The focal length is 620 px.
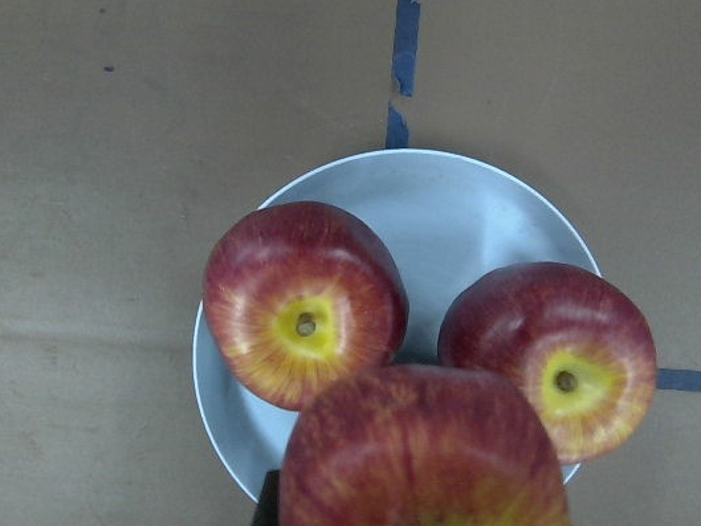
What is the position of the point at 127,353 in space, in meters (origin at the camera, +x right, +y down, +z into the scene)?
(-0.104, 0.042, 0.286)

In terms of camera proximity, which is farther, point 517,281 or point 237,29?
point 237,29

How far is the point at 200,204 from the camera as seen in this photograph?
0.277 metres

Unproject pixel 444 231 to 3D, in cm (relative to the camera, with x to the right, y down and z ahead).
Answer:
(4.2, -1.4, 27.5)

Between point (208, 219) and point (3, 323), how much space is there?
4.27 inches

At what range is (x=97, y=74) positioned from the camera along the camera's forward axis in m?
0.269

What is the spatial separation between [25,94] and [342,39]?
0.460 ft

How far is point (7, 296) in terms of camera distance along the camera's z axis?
11.08 inches

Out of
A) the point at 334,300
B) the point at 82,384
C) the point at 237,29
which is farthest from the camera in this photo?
the point at 82,384

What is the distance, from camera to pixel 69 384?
287 millimetres

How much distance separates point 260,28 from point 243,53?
0.042ft

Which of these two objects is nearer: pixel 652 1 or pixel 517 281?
pixel 517 281

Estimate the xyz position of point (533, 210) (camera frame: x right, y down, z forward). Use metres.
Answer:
(0.078, -0.023, 0.265)

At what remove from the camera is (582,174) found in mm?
277

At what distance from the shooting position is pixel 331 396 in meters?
0.128

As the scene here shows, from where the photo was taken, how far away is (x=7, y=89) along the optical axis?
26.9cm

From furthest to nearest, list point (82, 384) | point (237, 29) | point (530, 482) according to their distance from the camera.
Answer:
1. point (82, 384)
2. point (237, 29)
3. point (530, 482)

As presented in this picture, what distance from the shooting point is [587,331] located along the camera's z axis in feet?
0.715

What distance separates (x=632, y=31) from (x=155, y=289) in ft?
0.786

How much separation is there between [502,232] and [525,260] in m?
0.016

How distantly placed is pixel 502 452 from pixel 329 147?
0.608 ft

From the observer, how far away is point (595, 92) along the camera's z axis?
0.893 feet

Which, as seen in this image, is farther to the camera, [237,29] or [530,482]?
[237,29]
